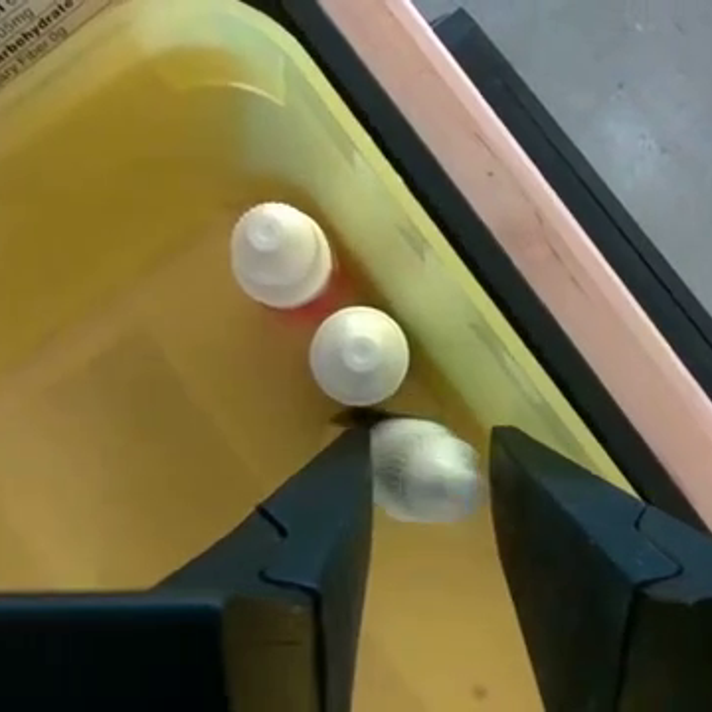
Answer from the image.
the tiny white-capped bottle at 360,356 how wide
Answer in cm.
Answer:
1.7 cm
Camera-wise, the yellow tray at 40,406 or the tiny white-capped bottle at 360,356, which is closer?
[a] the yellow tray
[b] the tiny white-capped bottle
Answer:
b
